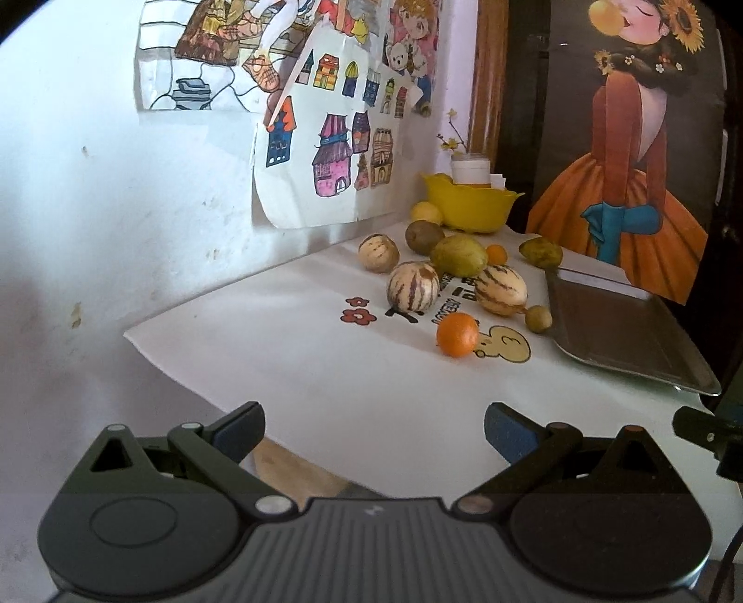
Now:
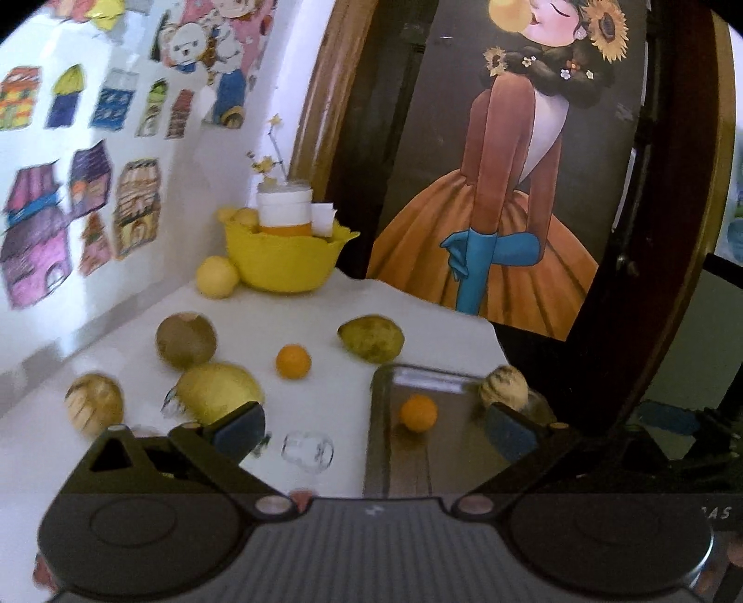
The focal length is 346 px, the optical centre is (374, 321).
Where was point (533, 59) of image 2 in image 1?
[632, 57]
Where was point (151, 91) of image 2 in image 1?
[387, 85]
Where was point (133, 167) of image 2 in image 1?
[379, 132]
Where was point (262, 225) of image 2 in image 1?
[455, 182]
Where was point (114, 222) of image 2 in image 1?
[371, 163]
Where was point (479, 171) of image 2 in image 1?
[606, 154]
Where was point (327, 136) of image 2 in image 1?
[491, 125]
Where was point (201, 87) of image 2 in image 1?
[410, 86]
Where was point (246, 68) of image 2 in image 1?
[430, 74]
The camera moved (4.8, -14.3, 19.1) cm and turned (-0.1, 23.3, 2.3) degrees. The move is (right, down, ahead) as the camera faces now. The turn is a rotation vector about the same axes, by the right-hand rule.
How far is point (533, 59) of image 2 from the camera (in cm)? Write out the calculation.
Match in image 1: (632, 57)
Lens distortion: too large to triangulate
Depth ≈ 59.2 cm
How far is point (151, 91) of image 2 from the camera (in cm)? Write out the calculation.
Match in image 1: (387, 85)
Lens distortion: too large to triangulate
Depth ≈ 23.4 cm
